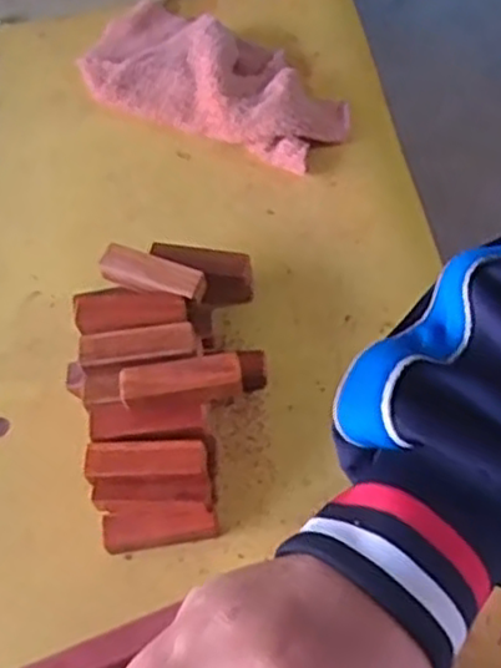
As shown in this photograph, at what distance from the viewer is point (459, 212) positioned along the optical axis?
4.586ft

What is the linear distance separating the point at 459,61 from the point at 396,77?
0.453ft

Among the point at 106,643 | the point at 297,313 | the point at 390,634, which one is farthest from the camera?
the point at 297,313

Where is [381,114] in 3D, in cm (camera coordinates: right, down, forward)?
(11.8, -19.8, 73.1)

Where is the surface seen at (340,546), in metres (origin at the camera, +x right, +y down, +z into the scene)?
(0.029, 0.067, 0.261)

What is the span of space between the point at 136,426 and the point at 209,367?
6.2 centimetres

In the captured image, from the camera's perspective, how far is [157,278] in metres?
0.598

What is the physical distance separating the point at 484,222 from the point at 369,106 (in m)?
0.718

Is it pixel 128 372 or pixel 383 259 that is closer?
pixel 128 372

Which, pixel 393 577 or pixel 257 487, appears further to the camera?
pixel 257 487

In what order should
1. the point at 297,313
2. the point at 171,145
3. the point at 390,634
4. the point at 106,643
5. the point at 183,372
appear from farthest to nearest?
the point at 171,145 → the point at 297,313 → the point at 183,372 → the point at 106,643 → the point at 390,634

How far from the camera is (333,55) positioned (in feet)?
2.525

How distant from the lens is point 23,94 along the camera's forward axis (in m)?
0.772

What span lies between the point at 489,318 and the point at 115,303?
0.346 metres

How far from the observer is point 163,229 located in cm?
69.3

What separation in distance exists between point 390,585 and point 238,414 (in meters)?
0.371

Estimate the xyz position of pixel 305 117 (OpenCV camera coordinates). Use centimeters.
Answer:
(4.8, -18.8, 70.7)

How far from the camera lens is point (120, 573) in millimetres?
568

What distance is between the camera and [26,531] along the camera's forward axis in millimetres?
589

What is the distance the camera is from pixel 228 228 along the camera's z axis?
0.689m

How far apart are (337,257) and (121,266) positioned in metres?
0.176

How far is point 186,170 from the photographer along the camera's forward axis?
721 mm

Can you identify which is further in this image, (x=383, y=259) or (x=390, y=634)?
(x=383, y=259)
